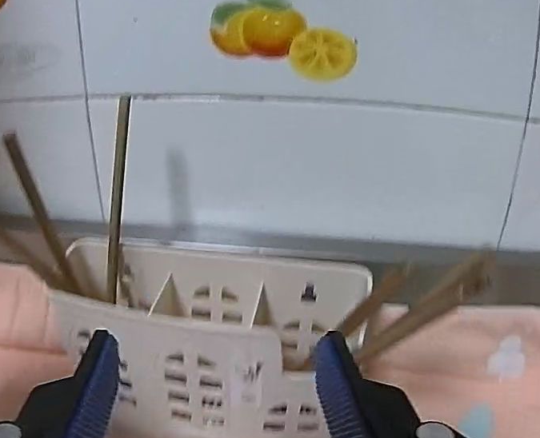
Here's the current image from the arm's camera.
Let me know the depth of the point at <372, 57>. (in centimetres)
31.5 centimetres
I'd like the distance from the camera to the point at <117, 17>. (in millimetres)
317 millimetres
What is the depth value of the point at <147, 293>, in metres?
0.330 metres
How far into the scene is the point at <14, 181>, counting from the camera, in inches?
15.4 inches
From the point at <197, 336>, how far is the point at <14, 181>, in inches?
9.8 inches
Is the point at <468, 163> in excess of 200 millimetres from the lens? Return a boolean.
True
